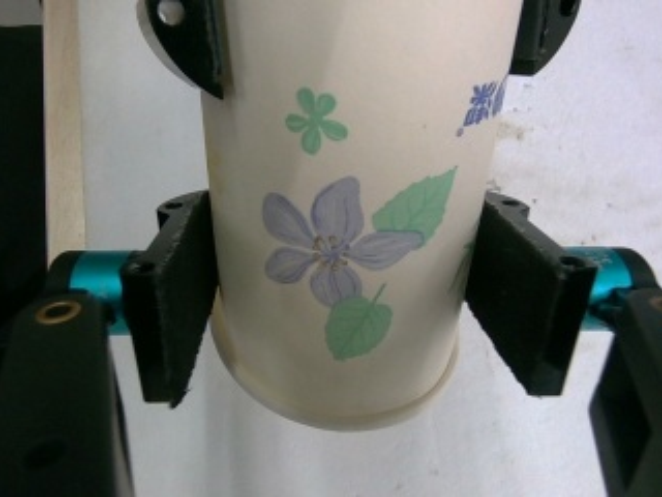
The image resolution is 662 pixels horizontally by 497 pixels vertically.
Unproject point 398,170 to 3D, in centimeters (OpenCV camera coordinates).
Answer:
(1.1, -1.3, 7.4)

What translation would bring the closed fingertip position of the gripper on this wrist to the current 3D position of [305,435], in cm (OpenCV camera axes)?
(-1.0, 5.8, 4.1)

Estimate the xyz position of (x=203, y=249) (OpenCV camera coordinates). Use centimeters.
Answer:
(-2.8, 0.0, 9.6)

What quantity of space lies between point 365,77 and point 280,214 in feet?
0.088

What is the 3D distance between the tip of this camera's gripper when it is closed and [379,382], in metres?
0.029

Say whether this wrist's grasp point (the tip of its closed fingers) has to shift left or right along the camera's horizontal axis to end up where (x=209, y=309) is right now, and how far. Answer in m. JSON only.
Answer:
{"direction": "left", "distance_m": 0.029}

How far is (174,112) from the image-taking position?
0.174 m

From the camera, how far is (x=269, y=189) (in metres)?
0.077

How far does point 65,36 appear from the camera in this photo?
0.172m

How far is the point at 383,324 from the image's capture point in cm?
8.9

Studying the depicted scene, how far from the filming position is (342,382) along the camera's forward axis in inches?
3.71

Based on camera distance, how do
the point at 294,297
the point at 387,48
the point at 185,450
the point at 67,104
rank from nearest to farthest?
the point at 387,48, the point at 294,297, the point at 185,450, the point at 67,104

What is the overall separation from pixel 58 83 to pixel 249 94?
139mm

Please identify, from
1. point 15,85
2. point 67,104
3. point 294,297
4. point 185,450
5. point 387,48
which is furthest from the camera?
point 15,85

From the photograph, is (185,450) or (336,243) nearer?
(336,243)

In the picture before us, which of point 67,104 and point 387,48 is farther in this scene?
point 67,104

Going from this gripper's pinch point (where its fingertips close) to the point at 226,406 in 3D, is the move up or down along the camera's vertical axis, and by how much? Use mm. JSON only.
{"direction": "down", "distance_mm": 47}

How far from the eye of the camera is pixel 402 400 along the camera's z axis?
0.102 meters

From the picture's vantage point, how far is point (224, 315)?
104mm

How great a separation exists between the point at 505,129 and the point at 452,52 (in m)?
0.155

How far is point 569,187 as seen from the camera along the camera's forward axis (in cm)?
20.7

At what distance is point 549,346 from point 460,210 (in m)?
0.028

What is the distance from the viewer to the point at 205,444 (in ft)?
0.479

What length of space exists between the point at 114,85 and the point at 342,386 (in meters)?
0.149

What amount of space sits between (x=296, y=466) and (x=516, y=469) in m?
0.081

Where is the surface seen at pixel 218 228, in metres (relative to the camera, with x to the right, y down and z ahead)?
(-0.024, -0.004, 0.092)
